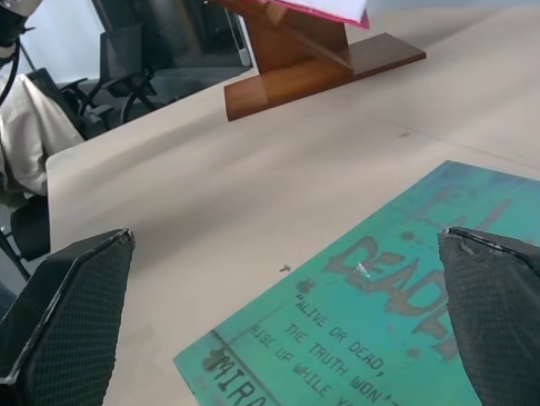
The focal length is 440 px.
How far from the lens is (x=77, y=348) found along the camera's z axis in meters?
0.068

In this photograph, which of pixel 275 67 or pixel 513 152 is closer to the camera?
pixel 513 152

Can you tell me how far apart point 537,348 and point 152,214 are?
42.1cm

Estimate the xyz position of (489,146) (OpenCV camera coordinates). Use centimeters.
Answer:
(18.5, -4.8, 38.0)

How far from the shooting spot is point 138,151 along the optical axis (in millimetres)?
643

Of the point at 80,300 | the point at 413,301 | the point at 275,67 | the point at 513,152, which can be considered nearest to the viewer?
the point at 80,300

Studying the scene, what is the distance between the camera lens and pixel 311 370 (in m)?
0.216

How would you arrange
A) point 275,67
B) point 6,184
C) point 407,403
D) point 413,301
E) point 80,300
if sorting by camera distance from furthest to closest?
point 6,184 → point 275,67 → point 413,301 → point 407,403 → point 80,300

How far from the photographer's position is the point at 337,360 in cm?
21.7

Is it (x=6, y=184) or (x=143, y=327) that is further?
(x=6, y=184)

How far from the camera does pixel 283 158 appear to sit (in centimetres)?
47.8

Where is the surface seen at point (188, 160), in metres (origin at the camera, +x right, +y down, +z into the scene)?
(-0.104, -0.053, 0.553)

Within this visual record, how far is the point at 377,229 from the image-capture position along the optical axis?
0.296m

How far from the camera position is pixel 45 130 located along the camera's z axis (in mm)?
1531

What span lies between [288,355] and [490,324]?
0.525 feet

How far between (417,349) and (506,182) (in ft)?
0.491

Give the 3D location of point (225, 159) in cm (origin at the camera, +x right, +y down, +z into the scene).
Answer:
(-5.4, -5.1, 52.2)

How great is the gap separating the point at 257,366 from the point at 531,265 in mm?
176

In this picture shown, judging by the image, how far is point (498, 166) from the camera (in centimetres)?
35.4

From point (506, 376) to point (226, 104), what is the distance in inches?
25.28

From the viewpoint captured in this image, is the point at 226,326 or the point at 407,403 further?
the point at 226,326

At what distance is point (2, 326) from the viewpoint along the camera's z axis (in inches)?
2.37

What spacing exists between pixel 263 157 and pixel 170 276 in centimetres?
19.8
